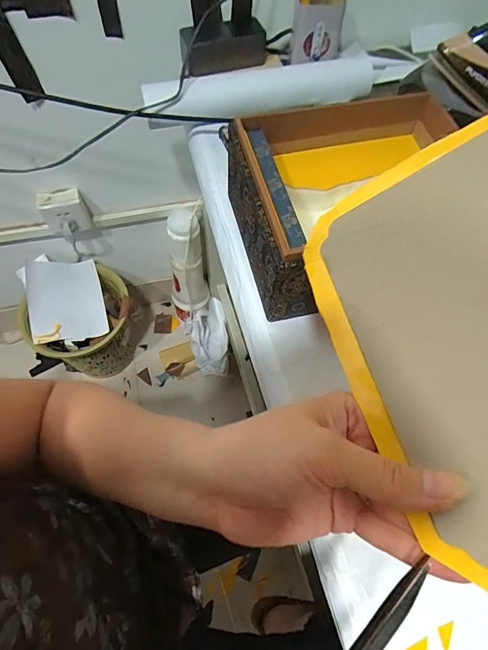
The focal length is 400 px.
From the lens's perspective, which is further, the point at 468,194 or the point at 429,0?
the point at 429,0

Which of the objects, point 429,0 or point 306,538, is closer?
point 306,538

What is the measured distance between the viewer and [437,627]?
0.341 metres

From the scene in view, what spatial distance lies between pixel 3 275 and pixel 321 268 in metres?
1.056

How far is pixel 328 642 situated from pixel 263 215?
471mm

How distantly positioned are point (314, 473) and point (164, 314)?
3.847ft

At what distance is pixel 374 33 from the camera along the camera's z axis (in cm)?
69.9

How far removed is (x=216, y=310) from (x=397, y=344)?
94.1 cm

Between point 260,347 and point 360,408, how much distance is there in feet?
0.910

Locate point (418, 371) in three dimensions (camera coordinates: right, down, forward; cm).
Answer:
(8.8, 2.3, 20.0)

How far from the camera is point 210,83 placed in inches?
23.46

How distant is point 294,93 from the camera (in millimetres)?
625

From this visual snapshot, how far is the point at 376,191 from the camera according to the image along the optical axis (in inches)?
9.72

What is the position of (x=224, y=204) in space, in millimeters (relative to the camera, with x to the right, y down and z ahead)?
(-27, -165, 545)

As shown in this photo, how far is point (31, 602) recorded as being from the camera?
8.88 inches

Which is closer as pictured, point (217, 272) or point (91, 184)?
point (91, 184)

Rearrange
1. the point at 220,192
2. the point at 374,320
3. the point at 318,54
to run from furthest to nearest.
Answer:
1. the point at 318,54
2. the point at 220,192
3. the point at 374,320

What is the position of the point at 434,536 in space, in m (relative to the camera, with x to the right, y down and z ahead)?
(0.084, 0.093, 0.176)

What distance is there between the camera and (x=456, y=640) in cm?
33.5

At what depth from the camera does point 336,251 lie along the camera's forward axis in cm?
24.7

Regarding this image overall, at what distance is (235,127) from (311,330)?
0.243m

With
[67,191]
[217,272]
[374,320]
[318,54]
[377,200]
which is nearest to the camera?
[374,320]

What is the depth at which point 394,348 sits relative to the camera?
0.209 m
